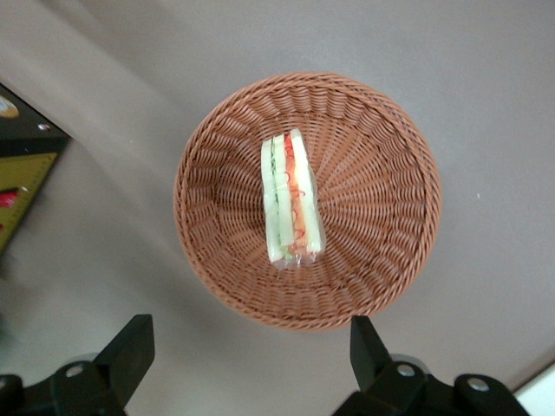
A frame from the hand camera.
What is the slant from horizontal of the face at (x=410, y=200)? approx. 62°
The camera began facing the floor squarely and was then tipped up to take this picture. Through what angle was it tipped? approx. 15°
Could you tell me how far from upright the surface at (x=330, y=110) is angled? approx. 31°
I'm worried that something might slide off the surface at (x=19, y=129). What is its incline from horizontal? approx. 90°
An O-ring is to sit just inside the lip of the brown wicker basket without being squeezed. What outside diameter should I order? approx. 274 millimetres
